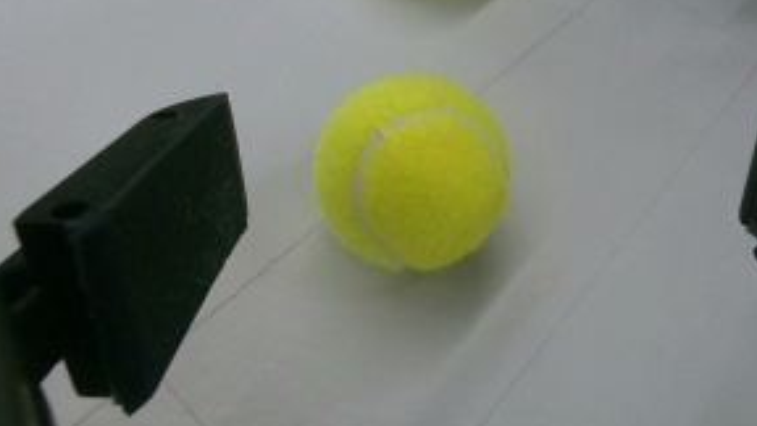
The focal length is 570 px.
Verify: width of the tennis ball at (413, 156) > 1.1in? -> yep
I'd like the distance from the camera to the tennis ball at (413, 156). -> 0.167m.
